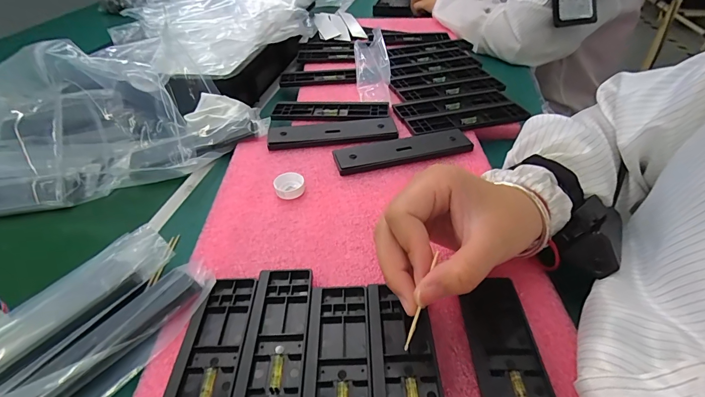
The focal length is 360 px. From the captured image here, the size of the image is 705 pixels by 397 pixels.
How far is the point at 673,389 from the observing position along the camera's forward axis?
0.178 metres

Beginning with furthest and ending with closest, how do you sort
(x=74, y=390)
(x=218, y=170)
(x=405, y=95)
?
1. (x=405, y=95)
2. (x=218, y=170)
3. (x=74, y=390)

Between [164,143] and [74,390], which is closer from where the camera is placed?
[74,390]

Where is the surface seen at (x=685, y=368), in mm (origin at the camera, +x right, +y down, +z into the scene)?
(163, 83, 178)

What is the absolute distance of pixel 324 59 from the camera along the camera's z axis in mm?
658

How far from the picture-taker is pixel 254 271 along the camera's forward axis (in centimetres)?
30.3

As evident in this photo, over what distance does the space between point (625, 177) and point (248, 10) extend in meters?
0.621

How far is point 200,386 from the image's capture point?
0.749 feet

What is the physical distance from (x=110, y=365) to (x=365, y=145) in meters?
0.316

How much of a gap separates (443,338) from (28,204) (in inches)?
18.06

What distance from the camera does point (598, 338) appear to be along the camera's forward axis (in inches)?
8.65

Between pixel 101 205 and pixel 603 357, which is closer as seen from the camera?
pixel 603 357

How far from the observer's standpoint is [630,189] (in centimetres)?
32.9

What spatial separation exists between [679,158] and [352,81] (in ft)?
1.391

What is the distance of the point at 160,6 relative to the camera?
64.9 cm

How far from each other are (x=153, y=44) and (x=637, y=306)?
0.613 metres

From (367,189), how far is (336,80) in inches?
10.75

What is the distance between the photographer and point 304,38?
69.3cm

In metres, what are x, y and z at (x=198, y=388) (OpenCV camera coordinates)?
(-0.097, 0.119, 0.227)

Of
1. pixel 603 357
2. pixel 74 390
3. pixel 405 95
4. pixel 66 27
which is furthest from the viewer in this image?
pixel 66 27

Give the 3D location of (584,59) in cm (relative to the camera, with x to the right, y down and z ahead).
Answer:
(53.9, -32.2, 83.9)

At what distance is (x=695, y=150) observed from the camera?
0.253m

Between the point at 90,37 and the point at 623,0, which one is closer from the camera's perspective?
the point at 623,0
